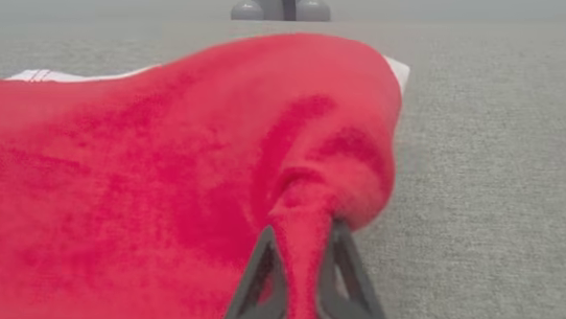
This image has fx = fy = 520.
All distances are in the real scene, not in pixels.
Question: Calculate the distance from the spot at column 334, row 6 to the spot at column 418, row 124. A rough figure will do.
Answer: 411 millimeters

Question: At what distance from the camera does the spot at column 302, row 8 appear? A rough figure will do.
Answer: 609 millimeters

Question: How far does the camera sit from the spot at column 516, row 186? A rough figure will do.
Answer: 196 millimeters

